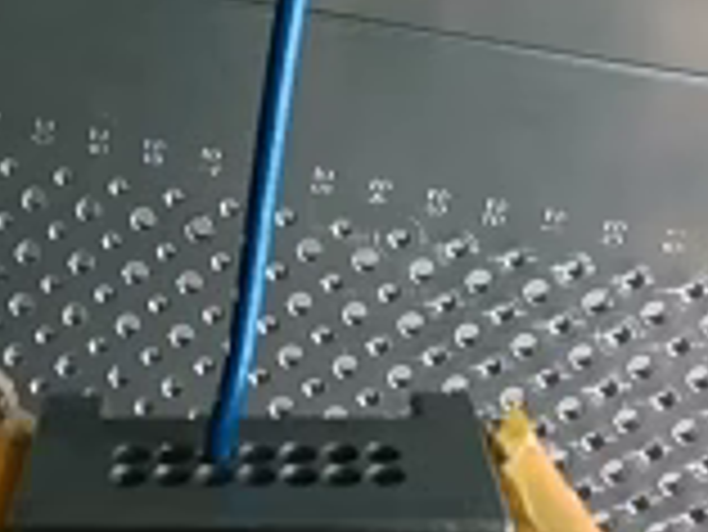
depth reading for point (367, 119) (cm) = 46.2
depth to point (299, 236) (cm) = 47.5
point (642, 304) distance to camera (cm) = 47.5
